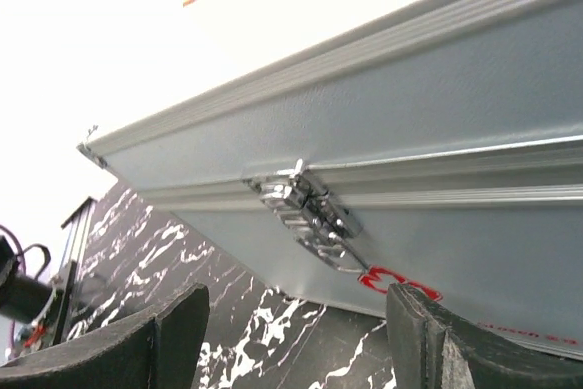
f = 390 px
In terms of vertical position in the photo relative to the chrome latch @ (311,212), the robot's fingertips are further down.
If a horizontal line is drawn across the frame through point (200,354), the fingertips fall above it.
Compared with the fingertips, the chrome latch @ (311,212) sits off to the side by 6 mm right.
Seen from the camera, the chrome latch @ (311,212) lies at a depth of 131 mm.
